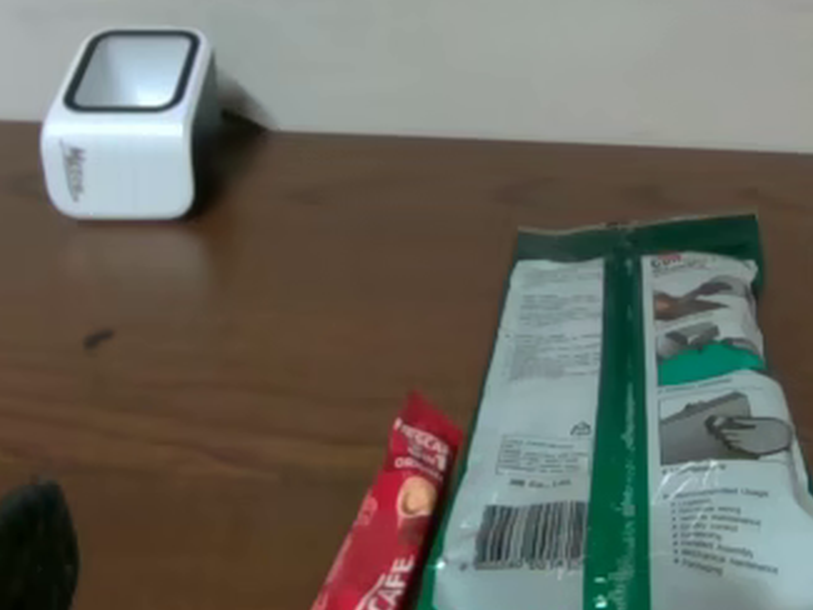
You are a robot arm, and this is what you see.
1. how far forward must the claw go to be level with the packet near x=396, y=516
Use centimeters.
Approx. 15.6 cm.
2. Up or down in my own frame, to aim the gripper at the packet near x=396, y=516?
Go down.
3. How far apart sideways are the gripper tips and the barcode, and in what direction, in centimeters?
Estimate: 2.0 cm to the right.
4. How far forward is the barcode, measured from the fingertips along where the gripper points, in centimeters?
Approximately 13.5 cm.
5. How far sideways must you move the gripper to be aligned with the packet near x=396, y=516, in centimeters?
Approximately 2.8 cm to the left.
